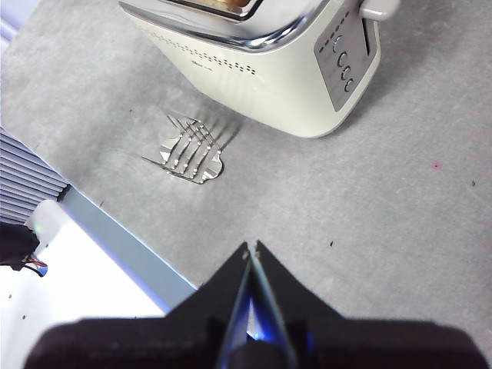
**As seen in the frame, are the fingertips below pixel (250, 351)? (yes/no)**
No.

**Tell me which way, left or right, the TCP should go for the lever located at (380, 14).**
I'd say right.

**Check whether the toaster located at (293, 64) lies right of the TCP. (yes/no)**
Yes

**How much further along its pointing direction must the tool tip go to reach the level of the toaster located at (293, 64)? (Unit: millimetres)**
That'd be 197 millimetres.

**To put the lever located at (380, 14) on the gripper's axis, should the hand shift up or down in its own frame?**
It's up.

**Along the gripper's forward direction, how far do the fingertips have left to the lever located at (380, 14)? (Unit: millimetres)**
215 millimetres more.

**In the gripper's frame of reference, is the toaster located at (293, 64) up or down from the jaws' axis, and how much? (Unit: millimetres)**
It's 60 millimetres up in the gripper's frame.

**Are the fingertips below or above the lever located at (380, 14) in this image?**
In the image, the fingertips are below the lever located at (380, 14).

